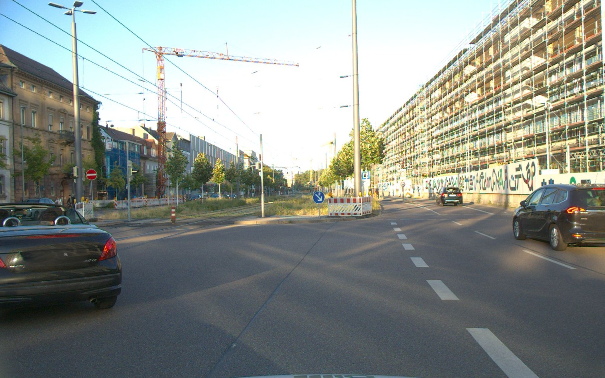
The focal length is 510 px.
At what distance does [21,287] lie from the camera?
5526 millimetres

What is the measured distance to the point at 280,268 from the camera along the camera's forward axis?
1017 cm

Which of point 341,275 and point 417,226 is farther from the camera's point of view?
point 417,226

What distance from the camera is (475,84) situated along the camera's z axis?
67.8 meters

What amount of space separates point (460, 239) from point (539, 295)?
8207 millimetres

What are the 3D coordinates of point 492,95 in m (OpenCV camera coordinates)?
(23.38, -10.83, 64.13)

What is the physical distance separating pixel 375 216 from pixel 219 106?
35.4ft

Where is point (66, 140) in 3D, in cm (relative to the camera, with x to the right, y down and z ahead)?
(-3025, -542, 6375)

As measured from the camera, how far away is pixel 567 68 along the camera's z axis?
4982cm

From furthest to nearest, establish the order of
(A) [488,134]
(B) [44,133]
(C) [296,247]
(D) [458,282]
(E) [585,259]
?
(A) [488,134] > (B) [44,133] > (C) [296,247] > (E) [585,259] > (D) [458,282]

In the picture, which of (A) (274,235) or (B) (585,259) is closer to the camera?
(B) (585,259)

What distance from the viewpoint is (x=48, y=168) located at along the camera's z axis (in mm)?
51115

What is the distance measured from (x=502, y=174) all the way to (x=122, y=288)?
118 feet

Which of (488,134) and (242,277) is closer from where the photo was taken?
(242,277)

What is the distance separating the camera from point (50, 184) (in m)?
60.4

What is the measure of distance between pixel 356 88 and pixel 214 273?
20.3 meters

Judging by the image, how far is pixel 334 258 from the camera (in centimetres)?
1148

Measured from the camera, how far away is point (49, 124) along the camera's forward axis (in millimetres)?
61987

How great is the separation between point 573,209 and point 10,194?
55619 mm

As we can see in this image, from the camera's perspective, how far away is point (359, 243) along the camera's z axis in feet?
47.6

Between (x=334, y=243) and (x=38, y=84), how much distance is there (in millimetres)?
56301

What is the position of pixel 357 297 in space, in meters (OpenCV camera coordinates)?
(0.71, 1.53, 7.32)

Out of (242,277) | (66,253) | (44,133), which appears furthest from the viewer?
(44,133)
